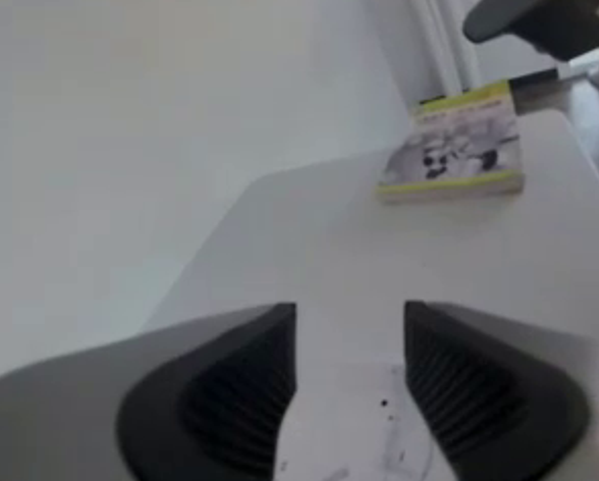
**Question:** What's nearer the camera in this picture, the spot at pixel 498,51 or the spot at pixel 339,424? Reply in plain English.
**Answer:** The spot at pixel 339,424 is closer to the camera.

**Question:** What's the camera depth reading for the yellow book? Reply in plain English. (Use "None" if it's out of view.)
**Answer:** 341 mm, roughly.

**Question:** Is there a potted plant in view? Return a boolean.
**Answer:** False

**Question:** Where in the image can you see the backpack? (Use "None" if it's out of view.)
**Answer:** None

